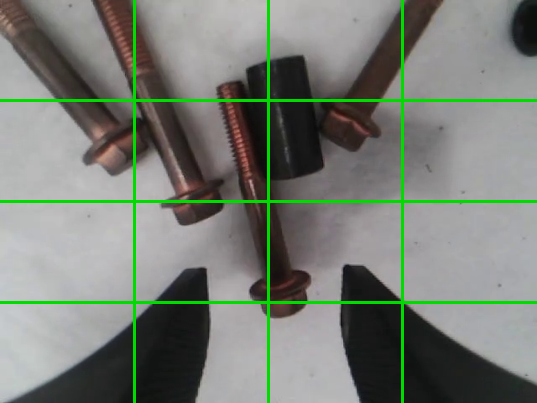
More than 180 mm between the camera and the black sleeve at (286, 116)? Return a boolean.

false

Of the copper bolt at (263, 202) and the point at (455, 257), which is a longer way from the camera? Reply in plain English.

The point at (455, 257), I'd say.

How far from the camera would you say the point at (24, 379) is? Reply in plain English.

The point at (24, 379) sits about 142 mm away.

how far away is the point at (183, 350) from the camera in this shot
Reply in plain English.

The point at (183, 350) sits about 90 mm away.

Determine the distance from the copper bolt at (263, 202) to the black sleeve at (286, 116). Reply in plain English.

I'd say 26 mm.

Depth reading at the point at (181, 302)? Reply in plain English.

Close to 94 mm.

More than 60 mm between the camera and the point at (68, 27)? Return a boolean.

true

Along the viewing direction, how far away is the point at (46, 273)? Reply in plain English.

136 mm, roughly.

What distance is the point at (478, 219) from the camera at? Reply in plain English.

Maybe 149 mm.

